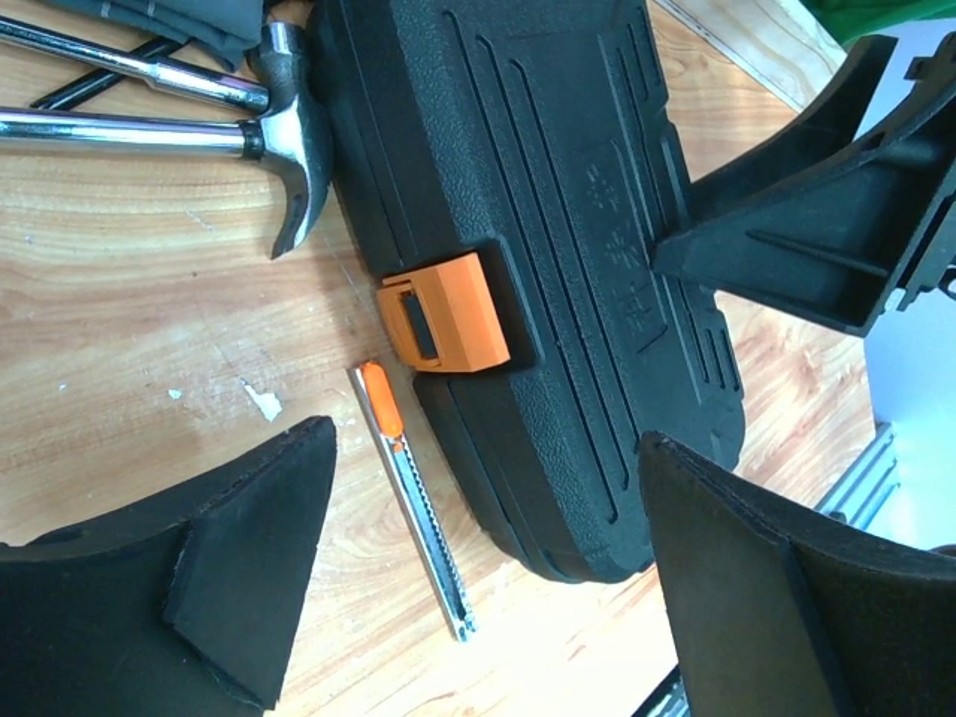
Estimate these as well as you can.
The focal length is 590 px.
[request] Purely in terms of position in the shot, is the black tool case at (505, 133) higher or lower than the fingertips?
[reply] Higher
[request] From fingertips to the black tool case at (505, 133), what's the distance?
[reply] About 97 mm
